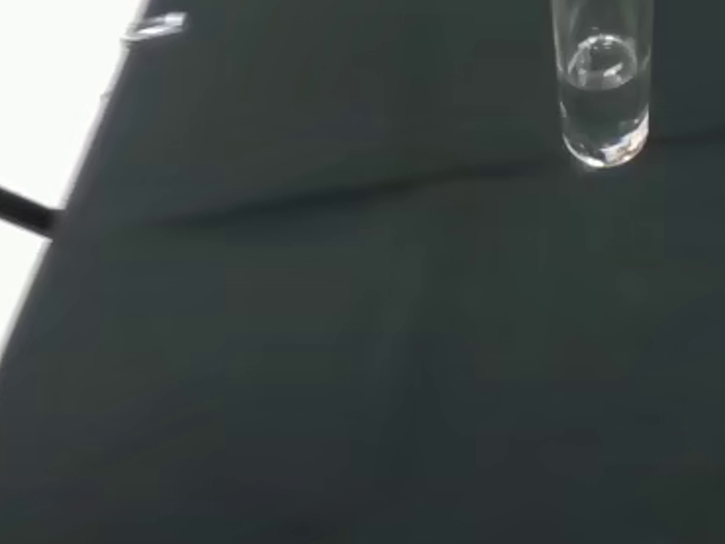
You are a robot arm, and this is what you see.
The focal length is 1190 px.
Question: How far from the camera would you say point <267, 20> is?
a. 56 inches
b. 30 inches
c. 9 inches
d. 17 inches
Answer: b.

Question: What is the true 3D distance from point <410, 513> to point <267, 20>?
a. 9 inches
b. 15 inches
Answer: b.

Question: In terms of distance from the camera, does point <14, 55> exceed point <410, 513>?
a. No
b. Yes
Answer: b.

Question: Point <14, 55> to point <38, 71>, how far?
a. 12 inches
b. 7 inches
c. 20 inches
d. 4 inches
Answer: d.

